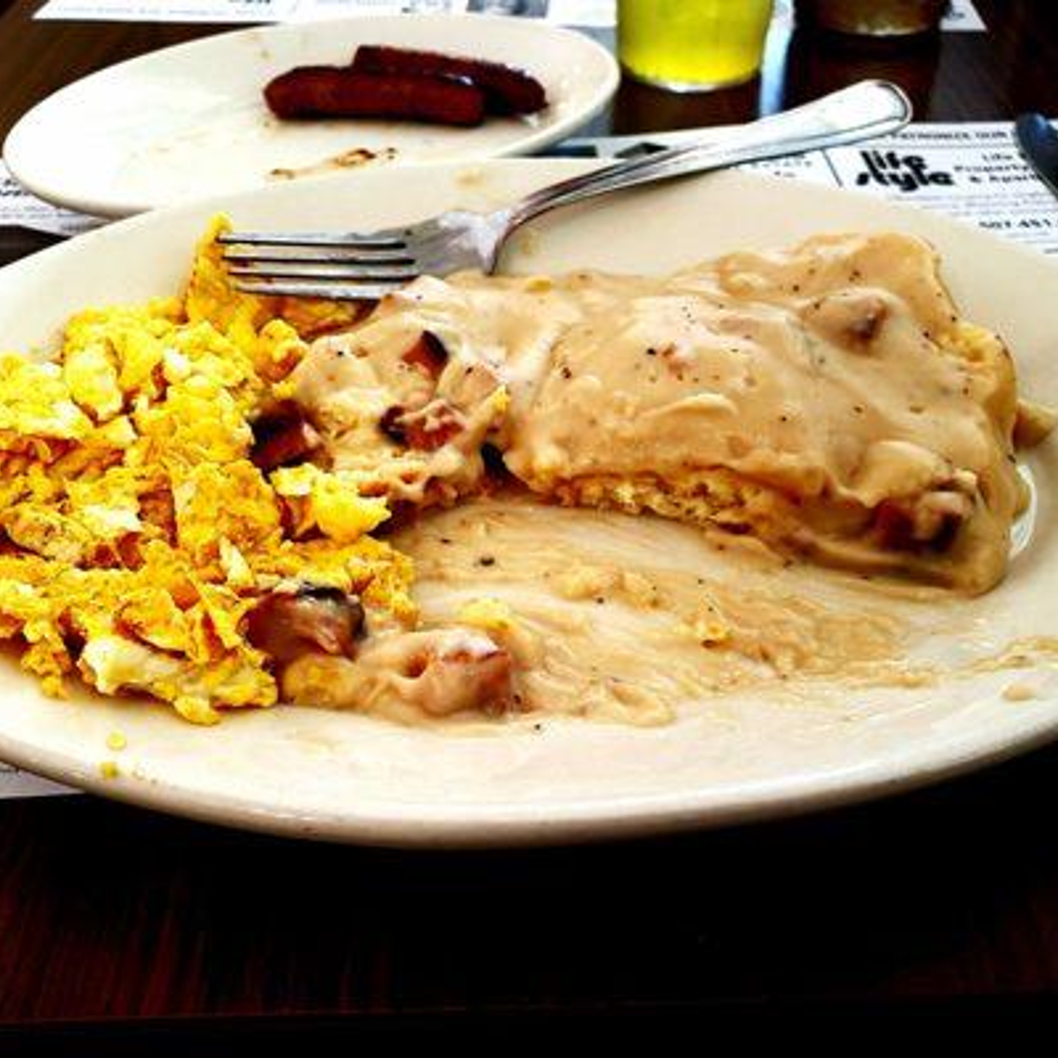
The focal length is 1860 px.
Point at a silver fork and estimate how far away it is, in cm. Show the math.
Location: (490, 231)
Edges: (242, 289), (908, 104)
Apparent span = sqrt((908 - 242)^2 + (289 - 104)^2) = 691 px
True span: about 18.4 cm
Depth = focal length * true span / apparent span = 1860 * 18.4 / 691 = 49.5 cm
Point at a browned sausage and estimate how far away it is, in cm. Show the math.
Location: (374, 96)
Edges: (263, 91), (482, 104)
Apparent span = sqrt((482 - 263)^2 + (104 - 91)^2) = 219 px
True span: about 7.1 cm
Depth = focal length * true span / apparent span = 1860 * 7.1 / 219 = 60.3 cm
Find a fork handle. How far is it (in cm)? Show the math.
Location: (741, 146)
Edges: (514, 210), (905, 99)
Apparent span = sqrt((905 - 514)^2 + (210 - 99)^2) = 406 px
True span: about 11.4 cm
Depth = focal length * true span / apparent span = 1860 * 11.4 / 406 = 52.2 cm
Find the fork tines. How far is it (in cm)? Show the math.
Location: (318, 263)
Edges: (226, 260), (416, 268)
Apparent span = sqrt((416 - 226)^2 + (268 - 260)^2) = 190 px
True span: about 5.0 cm
Depth = focal length * true span / apparent span = 1860 * 5.0 / 190 = 48.9 cm
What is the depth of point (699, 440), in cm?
43.3
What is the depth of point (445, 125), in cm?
60.4
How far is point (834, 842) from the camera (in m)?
0.377
